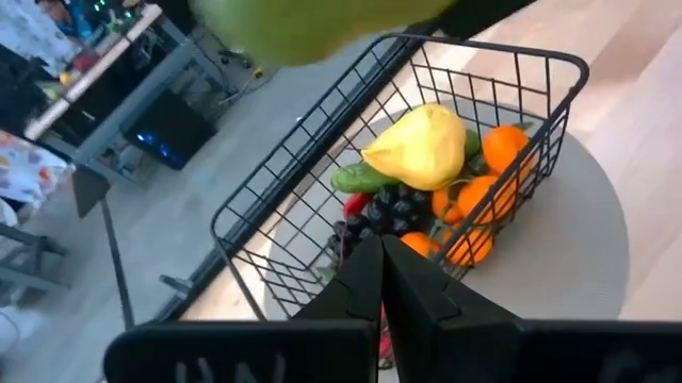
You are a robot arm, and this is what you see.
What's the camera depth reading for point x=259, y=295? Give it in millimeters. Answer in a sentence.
Point x=259, y=295 has a depth from the camera of 441 millimeters.
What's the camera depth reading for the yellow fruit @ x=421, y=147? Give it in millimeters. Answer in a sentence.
The yellow fruit @ x=421, y=147 has a depth from the camera of 303 millimeters.
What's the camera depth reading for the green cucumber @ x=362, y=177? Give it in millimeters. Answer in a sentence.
The green cucumber @ x=362, y=177 has a depth from the camera of 368 millimeters.
